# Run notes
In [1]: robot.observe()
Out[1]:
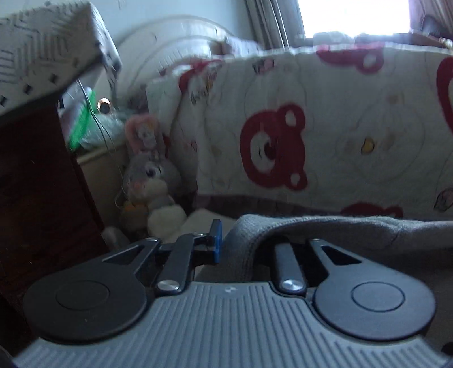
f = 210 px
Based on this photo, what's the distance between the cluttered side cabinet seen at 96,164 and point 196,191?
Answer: That's roughly 35.5 cm.
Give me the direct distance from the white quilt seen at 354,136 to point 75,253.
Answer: About 70.7 cm apart.
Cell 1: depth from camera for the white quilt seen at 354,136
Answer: Around 44.6 cm.
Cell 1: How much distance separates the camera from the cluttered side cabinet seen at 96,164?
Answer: 59.7 cm or so.
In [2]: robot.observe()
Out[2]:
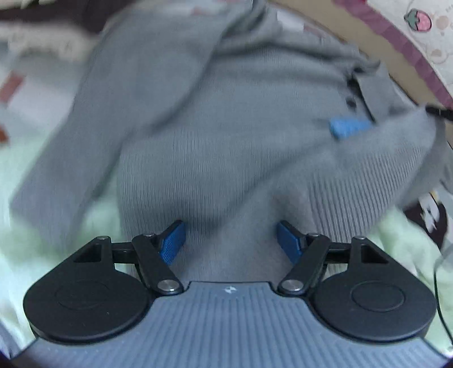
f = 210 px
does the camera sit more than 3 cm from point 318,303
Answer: yes
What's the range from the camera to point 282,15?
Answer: 37.2 cm.
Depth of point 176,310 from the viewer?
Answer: Estimated at 5.5 cm.
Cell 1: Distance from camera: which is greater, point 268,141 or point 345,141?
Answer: That would be point 268,141.
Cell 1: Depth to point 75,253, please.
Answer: I'd estimate 35.9 cm.
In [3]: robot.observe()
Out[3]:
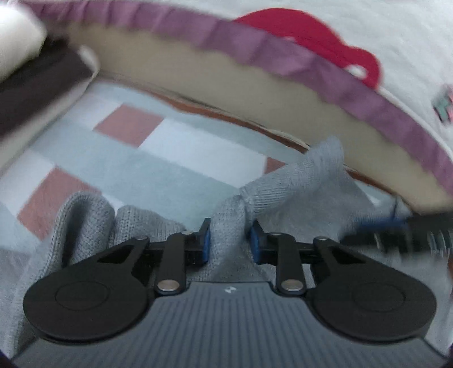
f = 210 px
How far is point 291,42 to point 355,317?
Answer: Approximately 25.3 cm.
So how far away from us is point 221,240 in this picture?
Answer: The camera is 12.2 cm from point 221,240.
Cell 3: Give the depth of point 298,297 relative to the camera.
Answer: The camera is 5.8 cm from point 298,297.
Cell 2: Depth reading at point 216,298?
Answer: Approximately 6.0 cm.
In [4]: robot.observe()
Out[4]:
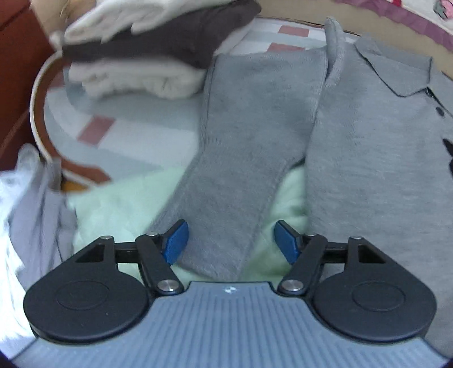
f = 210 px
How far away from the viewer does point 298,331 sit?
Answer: Looks like 4.4 cm.
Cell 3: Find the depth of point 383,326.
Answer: It's roughly 3.7 cm from the lens.
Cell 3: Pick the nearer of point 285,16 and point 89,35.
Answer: Going with point 285,16.
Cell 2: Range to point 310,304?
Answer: 5.7 cm.
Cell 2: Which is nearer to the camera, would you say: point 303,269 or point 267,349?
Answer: Going with point 267,349.
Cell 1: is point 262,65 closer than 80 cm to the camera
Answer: yes
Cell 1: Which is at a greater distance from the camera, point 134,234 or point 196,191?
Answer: My answer is point 196,191.
